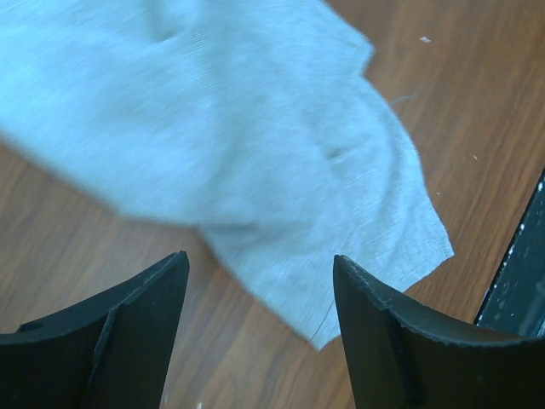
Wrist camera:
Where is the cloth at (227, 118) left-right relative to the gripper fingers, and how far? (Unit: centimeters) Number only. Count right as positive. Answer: -2.8
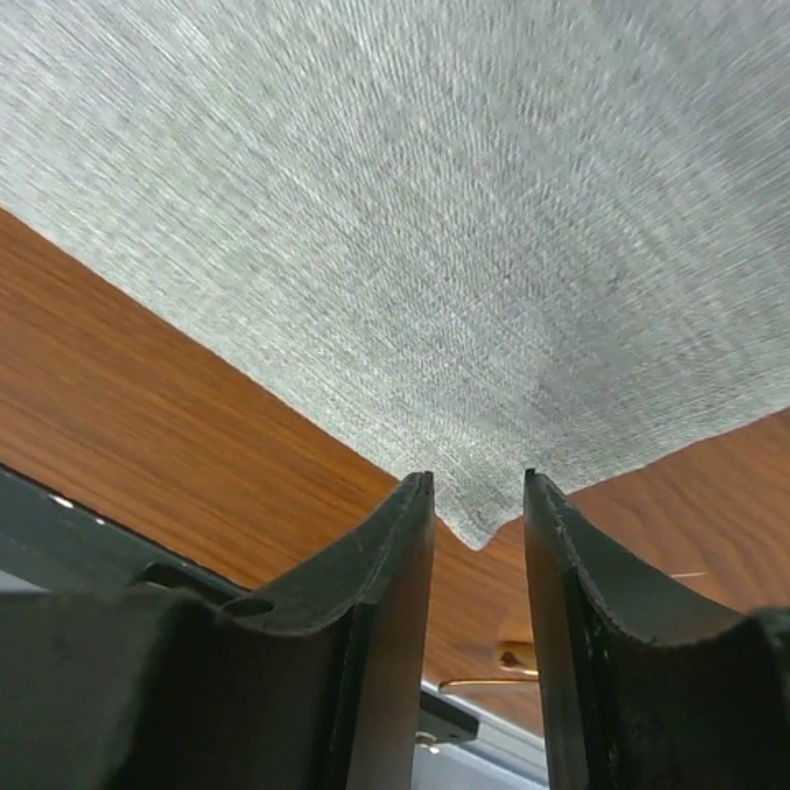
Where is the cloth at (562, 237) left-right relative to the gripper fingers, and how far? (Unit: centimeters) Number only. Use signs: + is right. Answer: +1.6
